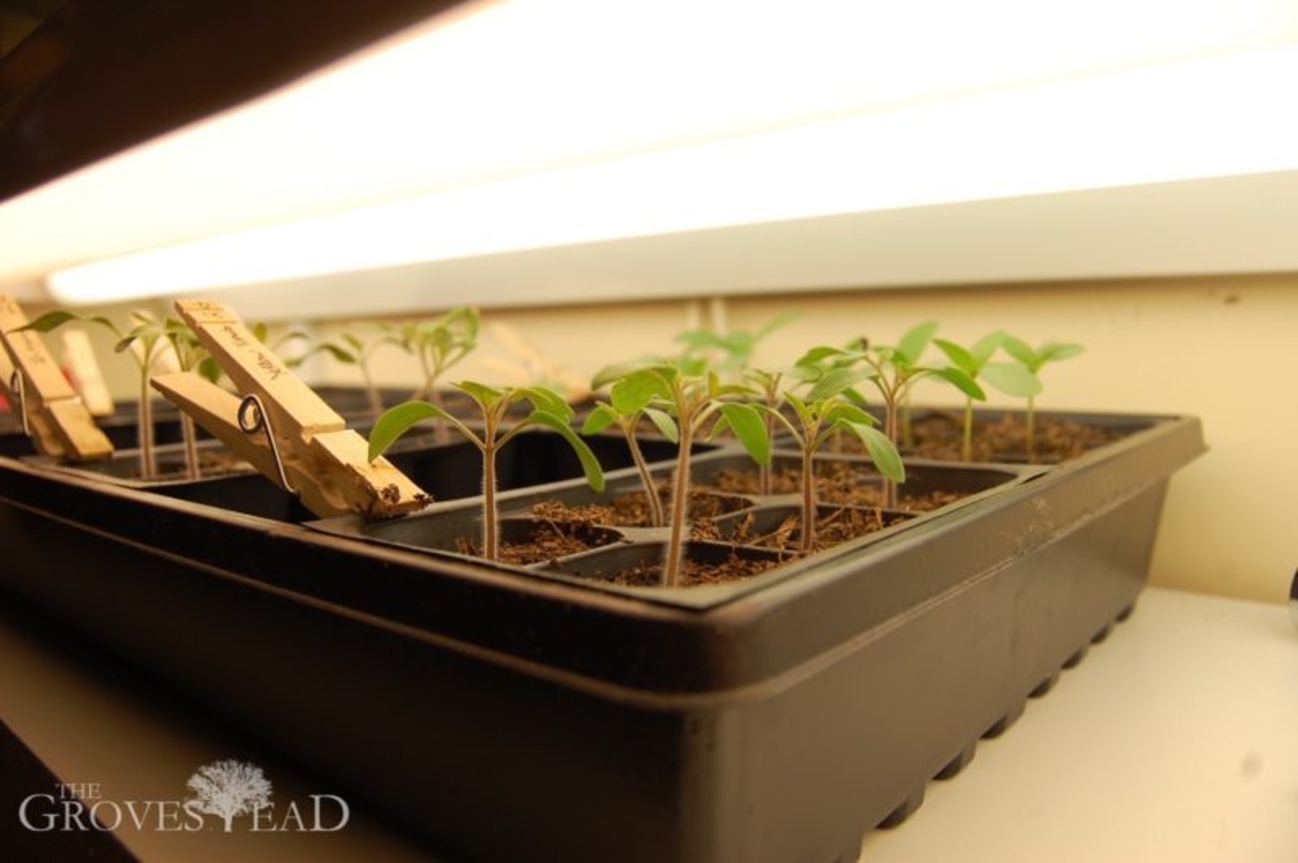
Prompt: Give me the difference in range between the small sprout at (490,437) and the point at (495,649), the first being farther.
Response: 2.4 in.

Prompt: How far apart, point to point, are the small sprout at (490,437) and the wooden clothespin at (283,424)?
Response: 2.1 in.

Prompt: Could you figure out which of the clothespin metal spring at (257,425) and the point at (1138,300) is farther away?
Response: The point at (1138,300).

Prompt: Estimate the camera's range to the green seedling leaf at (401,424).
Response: 10.9 in.

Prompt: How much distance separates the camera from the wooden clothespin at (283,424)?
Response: 11.5 in.

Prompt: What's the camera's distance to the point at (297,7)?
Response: 11.2 in.

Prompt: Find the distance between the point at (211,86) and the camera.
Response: 12.4 in.

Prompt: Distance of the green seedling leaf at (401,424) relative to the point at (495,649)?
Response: 3.0 in.

